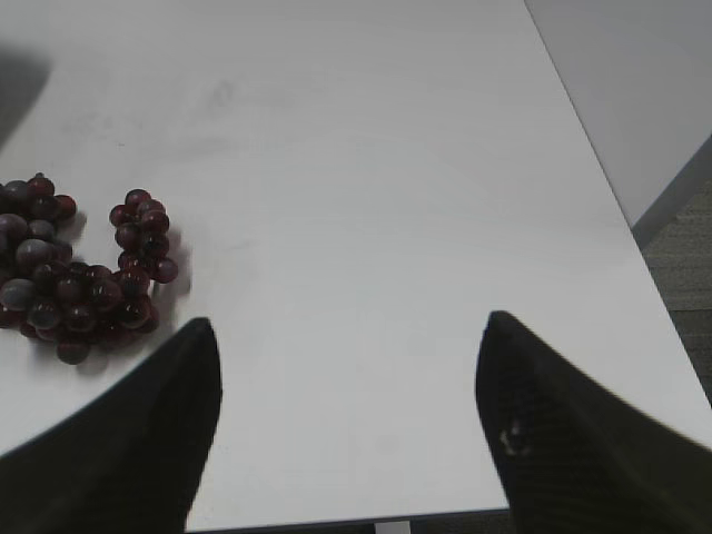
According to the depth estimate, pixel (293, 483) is 29.7 centimeters from the camera.
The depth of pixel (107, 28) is 53.9 centimeters.
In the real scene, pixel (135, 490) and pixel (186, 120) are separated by 42.7 centimeters, point to point.
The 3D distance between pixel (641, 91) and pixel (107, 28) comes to 48.1 centimeters.
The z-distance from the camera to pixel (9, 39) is 52.4 centimeters.
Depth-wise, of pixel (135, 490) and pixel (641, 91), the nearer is pixel (135, 490).
